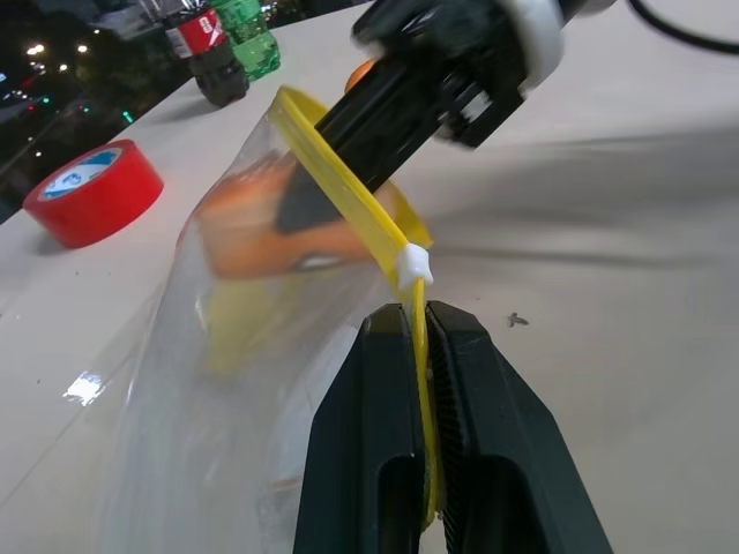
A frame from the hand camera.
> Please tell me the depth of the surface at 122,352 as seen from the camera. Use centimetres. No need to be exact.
The camera is 25 cm from the surface at 122,352.
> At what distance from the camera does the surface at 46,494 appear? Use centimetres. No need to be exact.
About 19 cm from the camera.
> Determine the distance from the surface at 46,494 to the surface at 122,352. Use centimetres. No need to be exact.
Looks like 8 cm.
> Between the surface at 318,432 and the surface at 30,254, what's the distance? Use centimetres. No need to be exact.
~48 cm
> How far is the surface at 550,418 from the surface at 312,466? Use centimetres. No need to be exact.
I'd say 3 cm.
